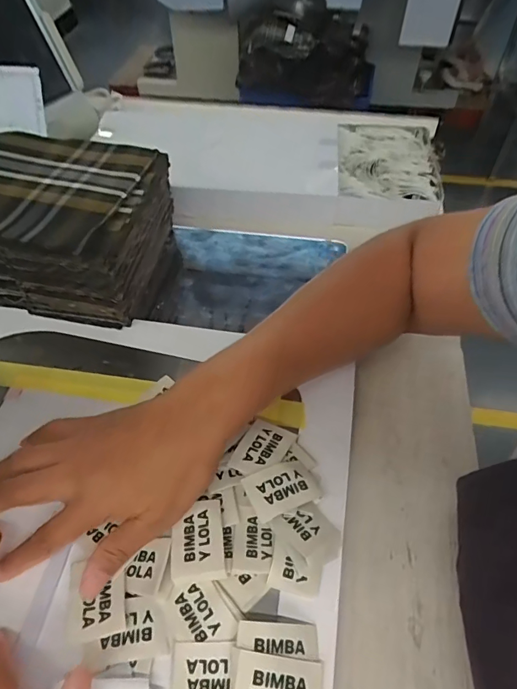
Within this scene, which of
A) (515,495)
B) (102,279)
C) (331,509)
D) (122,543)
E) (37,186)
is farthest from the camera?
(37,186)

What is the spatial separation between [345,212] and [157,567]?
1.386 feet

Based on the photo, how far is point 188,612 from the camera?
0.817 ft

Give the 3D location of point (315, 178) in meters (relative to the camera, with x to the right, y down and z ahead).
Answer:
(0.070, -0.199, 0.580)

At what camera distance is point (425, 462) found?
341 mm

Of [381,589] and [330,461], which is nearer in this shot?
[381,589]

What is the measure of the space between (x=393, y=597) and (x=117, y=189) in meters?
0.382

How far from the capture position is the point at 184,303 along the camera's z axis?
1.422ft

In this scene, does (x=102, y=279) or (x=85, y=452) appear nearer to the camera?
(x=85, y=452)

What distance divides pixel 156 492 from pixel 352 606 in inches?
5.83

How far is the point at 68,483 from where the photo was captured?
0.883 feet

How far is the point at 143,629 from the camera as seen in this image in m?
0.243

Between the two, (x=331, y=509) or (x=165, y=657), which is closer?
(x=165, y=657)

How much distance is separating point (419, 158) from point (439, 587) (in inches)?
18.92

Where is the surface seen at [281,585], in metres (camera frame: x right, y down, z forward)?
(0.014, 0.151, 0.258)

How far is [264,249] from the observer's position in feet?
1.600

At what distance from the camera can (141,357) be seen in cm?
38.8

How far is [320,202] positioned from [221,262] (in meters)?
0.141

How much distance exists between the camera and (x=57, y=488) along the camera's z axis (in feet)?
0.891

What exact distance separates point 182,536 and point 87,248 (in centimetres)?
22.0

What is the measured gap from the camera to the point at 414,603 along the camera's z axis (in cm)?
27.4

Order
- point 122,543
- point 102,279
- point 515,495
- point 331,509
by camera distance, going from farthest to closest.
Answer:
point 102,279 > point 331,509 > point 122,543 > point 515,495

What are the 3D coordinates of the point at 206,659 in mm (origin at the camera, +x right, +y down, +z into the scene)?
(-30, 183, 233)
